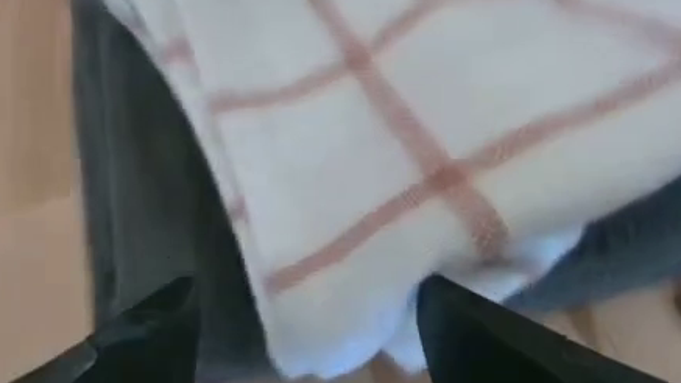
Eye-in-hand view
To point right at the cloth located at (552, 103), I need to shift seven centimetres to the right and three centimetres up.
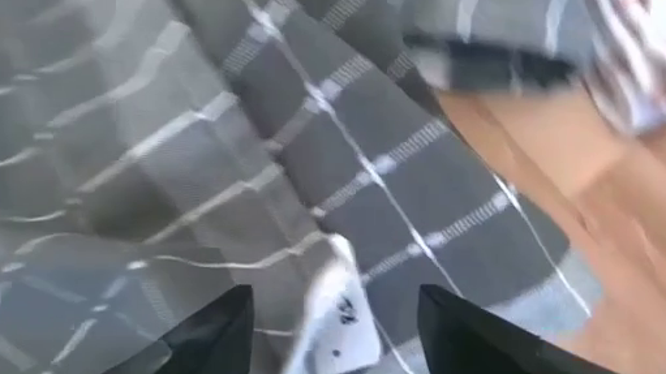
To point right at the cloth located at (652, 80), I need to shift thirteen centimetres to the right and five centimetres up.
